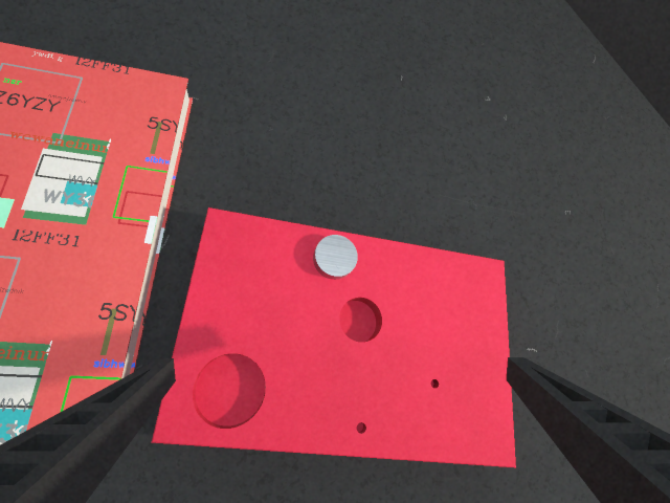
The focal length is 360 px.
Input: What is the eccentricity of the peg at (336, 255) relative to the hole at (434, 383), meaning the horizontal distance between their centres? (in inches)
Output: About 3 inches.
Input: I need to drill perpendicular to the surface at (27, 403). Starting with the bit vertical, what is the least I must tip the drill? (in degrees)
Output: About 0 degrees.
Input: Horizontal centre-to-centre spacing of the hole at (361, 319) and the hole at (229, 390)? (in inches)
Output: About 3 inches.
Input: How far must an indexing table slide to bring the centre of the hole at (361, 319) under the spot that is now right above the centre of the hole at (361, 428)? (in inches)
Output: About 2 inches.
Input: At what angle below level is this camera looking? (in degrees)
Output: About 68 degrees.
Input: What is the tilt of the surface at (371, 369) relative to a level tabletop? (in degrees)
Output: About 0 degrees.
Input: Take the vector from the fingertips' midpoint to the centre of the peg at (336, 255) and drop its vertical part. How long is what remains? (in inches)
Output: About 2 inches.
